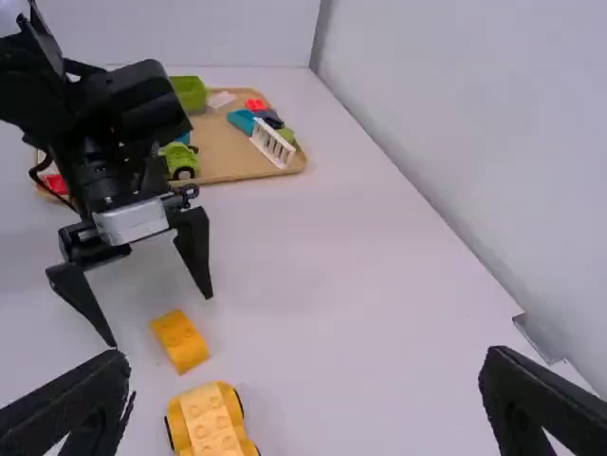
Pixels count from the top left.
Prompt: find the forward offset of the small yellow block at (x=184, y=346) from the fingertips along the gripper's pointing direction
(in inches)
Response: 7.4 in.

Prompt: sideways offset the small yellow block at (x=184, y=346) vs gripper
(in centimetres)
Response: Left: 11.2 cm.

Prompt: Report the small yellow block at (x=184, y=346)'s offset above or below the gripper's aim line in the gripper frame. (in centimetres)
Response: Down: 16.9 cm.

